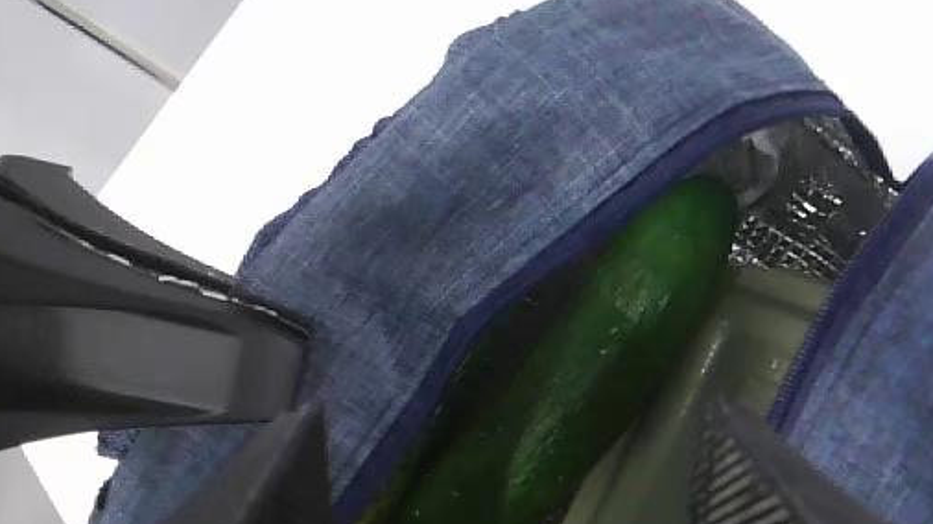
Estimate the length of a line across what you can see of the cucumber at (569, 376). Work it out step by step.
Physical span ~ 3.0 cm
Edge pixels: (535, 348), (628, 425)
Span in pixels = sqrt((628 - 535)**2 + (425 - 348)**2) = 121 px
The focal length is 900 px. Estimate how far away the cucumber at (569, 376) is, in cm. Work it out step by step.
Depth = focal length * physical span / span in pixels = 900 * 3.0 / 121 = 22.3 cm
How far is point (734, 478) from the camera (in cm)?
10.1
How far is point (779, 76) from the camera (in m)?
0.173
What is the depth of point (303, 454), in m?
0.107
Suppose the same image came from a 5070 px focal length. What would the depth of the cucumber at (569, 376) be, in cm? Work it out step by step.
Depth = focal length * physical span / span in pixels = 5070 * 3.0 / 121 = 125.7 cm
